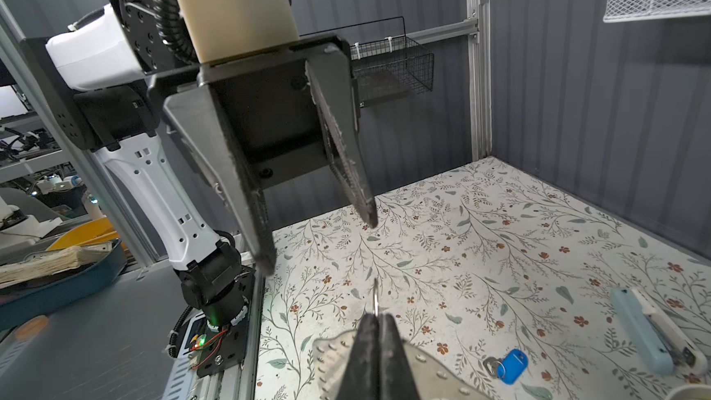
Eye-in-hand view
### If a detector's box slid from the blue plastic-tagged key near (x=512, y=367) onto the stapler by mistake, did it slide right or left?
right

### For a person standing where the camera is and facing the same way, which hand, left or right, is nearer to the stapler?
right

